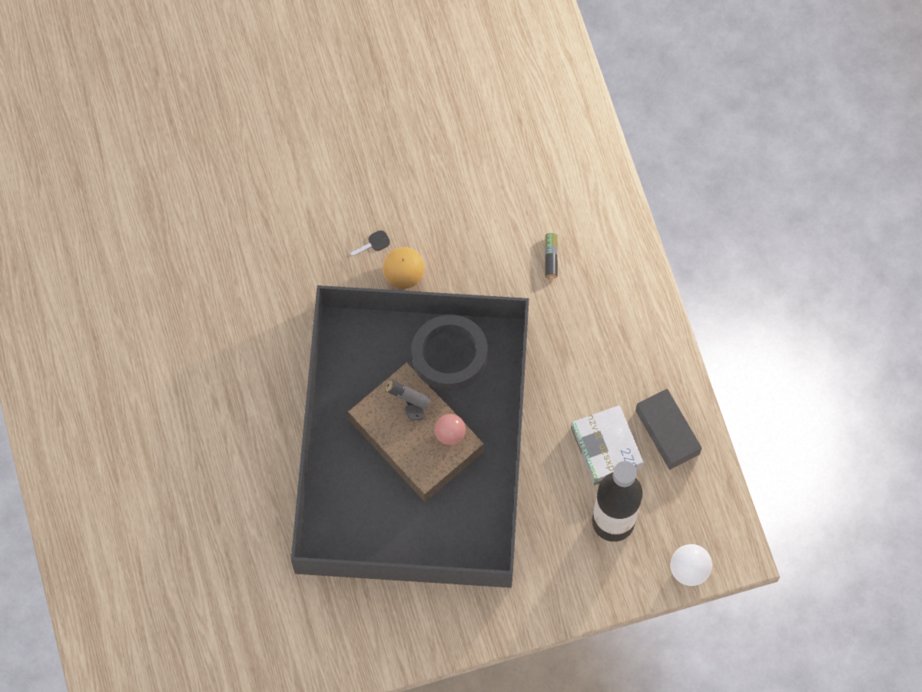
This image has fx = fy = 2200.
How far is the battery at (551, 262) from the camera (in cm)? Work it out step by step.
True span ≈ 6.9 cm
Edge pixels: (551, 233), (551, 278)
Span in pixels = 278 - 233 = 45 px
Depth = focal length · true span / span in pixels = 2200 · 6.9 / 45 = 337.3 cm
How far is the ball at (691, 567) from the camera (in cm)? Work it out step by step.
True span ≈ 5.5 cm
Edge pixels: (691, 544), (691, 585)
Span in pixels = 585 - 544 = 41 px
Depth = focal length · true span / span in pixels = 2200 · 5.5 / 41 = 295.1 cm
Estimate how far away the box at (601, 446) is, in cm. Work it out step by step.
True span ≈ 7.7 cm
Edge pixels: (581, 455), (632, 434)
Span in pixels = √((632 - 581)² + (455 - 434)²) = 55 px
Depth = focal length · true span / span in pixels = 2200 · 7.7 / 55 = 308.0 cm
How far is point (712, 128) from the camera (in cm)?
418.8
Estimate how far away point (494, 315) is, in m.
3.155
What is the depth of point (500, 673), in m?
3.823
